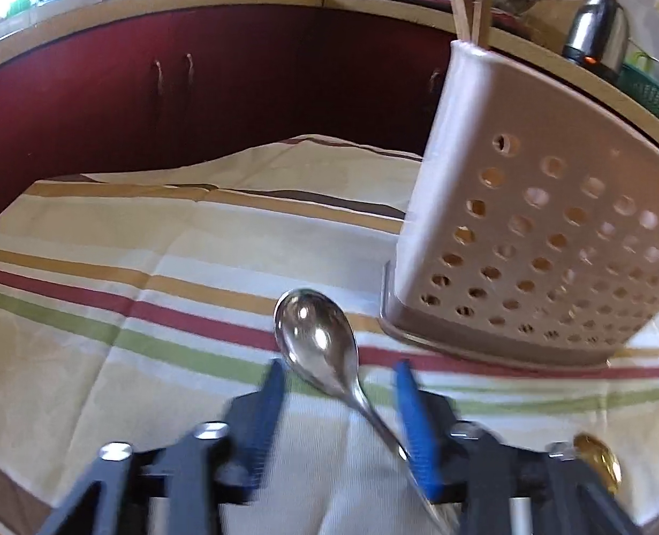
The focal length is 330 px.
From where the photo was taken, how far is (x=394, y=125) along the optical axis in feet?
2.248

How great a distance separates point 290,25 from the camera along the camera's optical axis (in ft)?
1.912

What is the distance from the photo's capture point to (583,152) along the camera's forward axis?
82 millimetres

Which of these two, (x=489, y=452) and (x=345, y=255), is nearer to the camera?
(x=489, y=452)

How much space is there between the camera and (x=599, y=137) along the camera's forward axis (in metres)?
0.076

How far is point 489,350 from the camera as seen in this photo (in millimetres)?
167

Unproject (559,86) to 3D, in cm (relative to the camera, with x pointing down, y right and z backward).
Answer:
(-5.7, 7.0, -7.2)

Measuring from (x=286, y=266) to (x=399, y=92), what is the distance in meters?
0.598

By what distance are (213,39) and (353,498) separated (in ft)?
2.196

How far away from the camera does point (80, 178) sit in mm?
271

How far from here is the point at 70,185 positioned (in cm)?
25.0

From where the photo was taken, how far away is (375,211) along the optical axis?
0.274 m

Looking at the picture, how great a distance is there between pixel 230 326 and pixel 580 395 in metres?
0.222

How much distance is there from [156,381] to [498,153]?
177 millimetres

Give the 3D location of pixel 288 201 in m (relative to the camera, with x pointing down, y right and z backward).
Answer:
(-0.052, -0.033, -0.257)

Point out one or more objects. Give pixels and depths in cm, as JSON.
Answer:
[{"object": "caddy", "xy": [545, 242], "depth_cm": 11.3}, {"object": "steel spoon", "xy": [317, 331], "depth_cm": 15.9}]

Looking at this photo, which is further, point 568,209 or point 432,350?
point 432,350

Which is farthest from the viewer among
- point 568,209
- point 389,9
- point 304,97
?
point 304,97
